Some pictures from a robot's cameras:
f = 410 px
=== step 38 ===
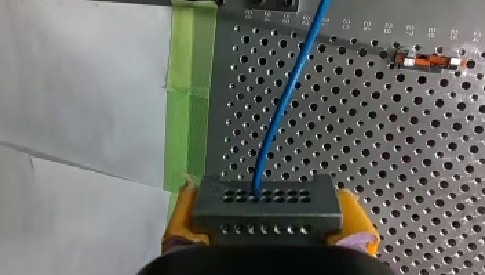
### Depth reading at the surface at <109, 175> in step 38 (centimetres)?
51.7 centimetres

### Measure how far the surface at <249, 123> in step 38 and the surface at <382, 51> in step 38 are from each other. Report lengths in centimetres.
15.5 centimetres

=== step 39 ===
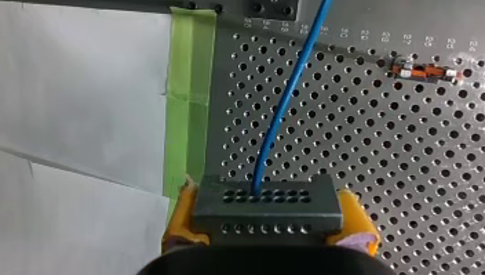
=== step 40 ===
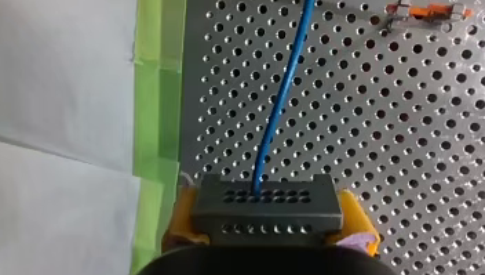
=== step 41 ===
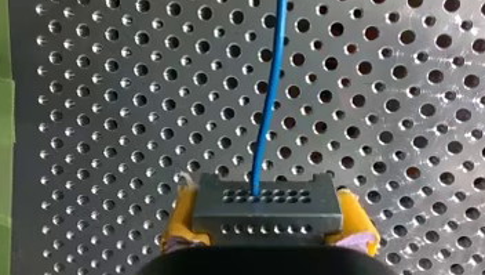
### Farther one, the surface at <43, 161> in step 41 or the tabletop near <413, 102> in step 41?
the surface at <43, 161> in step 41

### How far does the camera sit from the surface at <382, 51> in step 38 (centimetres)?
40.6 centimetres

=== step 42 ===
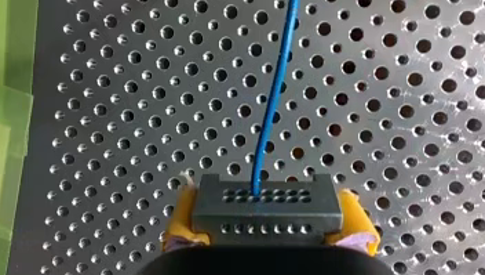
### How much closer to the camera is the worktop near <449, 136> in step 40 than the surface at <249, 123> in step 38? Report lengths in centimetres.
8.9 centimetres

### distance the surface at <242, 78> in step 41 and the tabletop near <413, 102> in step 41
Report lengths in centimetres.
10.6 centimetres

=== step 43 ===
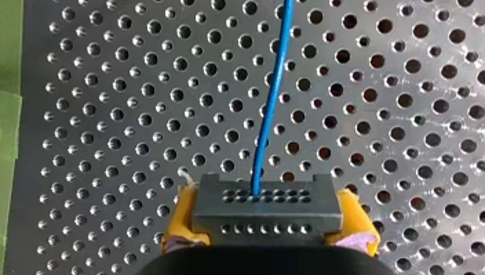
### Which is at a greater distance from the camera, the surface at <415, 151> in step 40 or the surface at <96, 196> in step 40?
the surface at <96, 196> in step 40

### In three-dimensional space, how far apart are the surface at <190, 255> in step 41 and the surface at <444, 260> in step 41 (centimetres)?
23.7 centimetres

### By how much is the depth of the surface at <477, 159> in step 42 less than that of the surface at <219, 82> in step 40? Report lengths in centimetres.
15.6 centimetres

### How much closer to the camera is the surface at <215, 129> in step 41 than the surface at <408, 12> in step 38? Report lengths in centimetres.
11.6 centimetres

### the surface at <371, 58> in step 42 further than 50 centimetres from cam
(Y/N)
N

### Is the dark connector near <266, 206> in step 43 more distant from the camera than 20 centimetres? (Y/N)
N

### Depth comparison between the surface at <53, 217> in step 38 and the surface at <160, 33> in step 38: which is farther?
the surface at <53, 217> in step 38

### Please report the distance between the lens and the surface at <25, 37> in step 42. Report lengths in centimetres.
29.8 centimetres

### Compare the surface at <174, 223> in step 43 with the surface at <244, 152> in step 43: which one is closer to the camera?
the surface at <174, 223> in step 43

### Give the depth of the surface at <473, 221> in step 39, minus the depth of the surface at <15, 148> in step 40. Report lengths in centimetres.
-7.6 centimetres

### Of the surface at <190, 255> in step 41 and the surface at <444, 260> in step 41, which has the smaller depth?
the surface at <190, 255> in step 41

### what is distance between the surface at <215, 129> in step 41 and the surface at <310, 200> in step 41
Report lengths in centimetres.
16.4 centimetres

